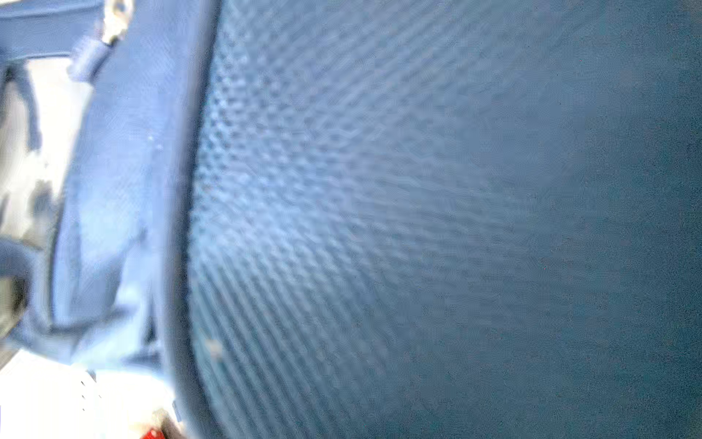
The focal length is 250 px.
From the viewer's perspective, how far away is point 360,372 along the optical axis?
0.06 m

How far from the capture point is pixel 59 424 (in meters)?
0.50

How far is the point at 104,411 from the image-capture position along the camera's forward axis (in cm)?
44.8

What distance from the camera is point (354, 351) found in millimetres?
61

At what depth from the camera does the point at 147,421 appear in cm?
34.3

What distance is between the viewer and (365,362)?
2.38 inches
